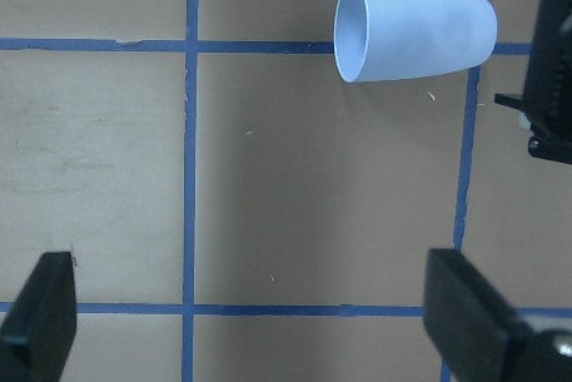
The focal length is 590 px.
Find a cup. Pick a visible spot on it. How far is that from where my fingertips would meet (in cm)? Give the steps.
Where the fingertips would meet: pixel (248, 262), depth ≈ 15.9 cm
Cup: pixel (398, 29), depth ≈ 41.3 cm
Forward = object depth - fingertip depth = 41.3 - 15.9 = 25.4 cm
Right of the fingertips ≈ 12.4 cm
Down from the fingertips ≈ -10.3 cm
Distance = sqrt(forward^2 + right^2 + down^2) = sqrt(25.4^2 + 12.4^2 + (-10.3)^2) = 30.1 cm
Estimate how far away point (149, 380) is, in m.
0.539
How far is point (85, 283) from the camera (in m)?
0.524
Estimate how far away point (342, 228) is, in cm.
51.6
